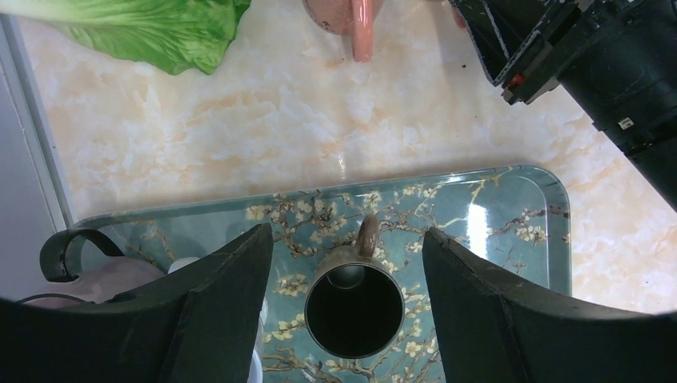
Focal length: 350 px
If this image were projected onto a see-through screen, is the blossom-patterned teal tray at <499, 207> on the right or left for viewers behind the screen?
A) right B) left
Answer: B)
To slide the blossom-patterned teal tray at <499, 207> away from the centre of the photo, which side of it should I push, left or right?
A) right B) left
Answer: B)
